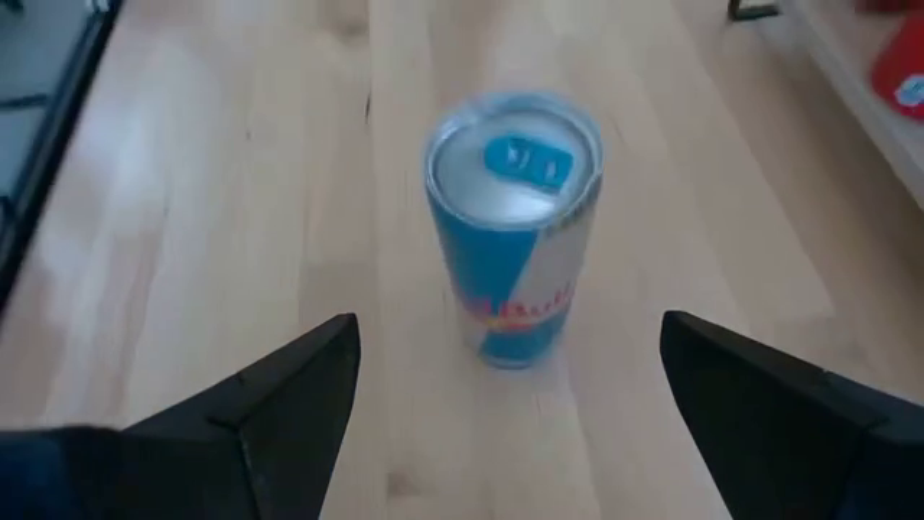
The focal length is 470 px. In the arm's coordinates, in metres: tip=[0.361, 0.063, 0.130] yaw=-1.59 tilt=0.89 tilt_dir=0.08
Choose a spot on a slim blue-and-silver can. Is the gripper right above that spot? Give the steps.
Slim blue-and-silver can: pixel (513, 217)
Spot straight below the gripper: (518, 440)
Offset right in the image ≈ 0.003 m
Offset up in the image ≈ 0.039 m
Image right, in the arm's axes = (cos(yaw), sin(yaw)) = (cos(-1.59), sin(-1.59)) = (-0.019, -1.000)
Image up, in the arm's axes = (-sin(yaw), cos(yaw)) = (1.000, -0.019)
Move = offset right × image right + offset up × image up = 0.003 × (-0.019, -1.000) + 0.039 × (1.000, -0.019) = (0.039, -0.004) m
New position = tip + move = (0.361, 0.063) + (0.039, -0.004) = (0.400, 0.059) m
Distance to move = √(0.039² + (-0.004)²) = 0.039 m
Lined up (within 0.02 m)? 0.039 ≥ 0.02, so no
